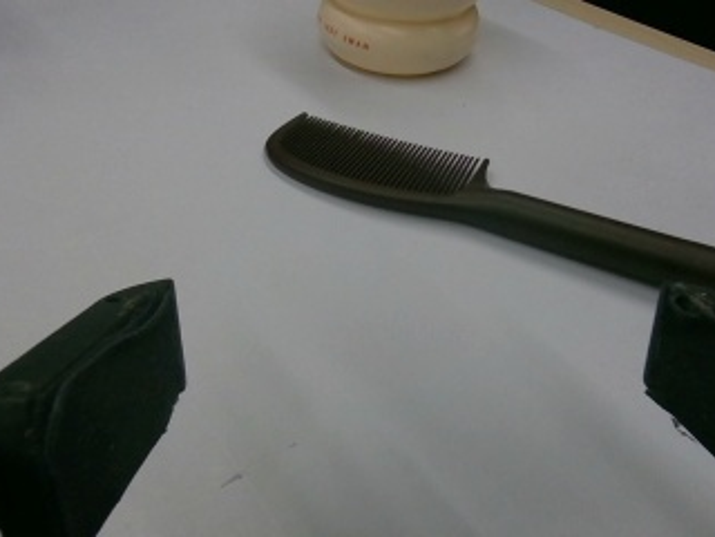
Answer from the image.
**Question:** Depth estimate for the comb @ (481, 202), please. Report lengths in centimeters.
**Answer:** 20.1 cm.

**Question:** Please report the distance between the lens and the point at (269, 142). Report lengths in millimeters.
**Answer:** 240 mm.

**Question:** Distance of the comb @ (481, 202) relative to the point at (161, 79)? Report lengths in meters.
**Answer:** 0.206 m.

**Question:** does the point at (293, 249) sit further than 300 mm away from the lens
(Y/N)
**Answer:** N.

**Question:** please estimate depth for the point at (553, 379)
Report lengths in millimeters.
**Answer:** 164 mm.

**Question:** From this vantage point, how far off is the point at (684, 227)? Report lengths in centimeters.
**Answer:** 21.6 cm.

